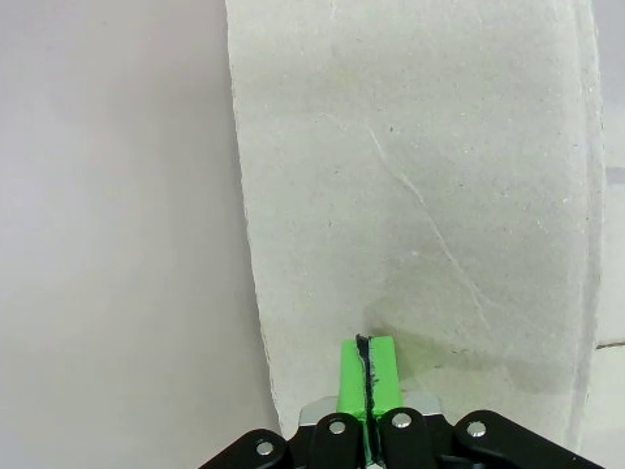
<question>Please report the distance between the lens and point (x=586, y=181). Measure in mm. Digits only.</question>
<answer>141</answer>
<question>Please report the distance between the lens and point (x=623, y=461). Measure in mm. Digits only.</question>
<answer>226</answer>
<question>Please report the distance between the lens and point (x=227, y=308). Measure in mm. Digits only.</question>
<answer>232</answer>
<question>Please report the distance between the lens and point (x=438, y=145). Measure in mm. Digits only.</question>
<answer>153</answer>
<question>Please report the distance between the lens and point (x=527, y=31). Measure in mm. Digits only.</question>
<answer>135</answer>
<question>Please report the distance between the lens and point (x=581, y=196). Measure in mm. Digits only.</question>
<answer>142</answer>
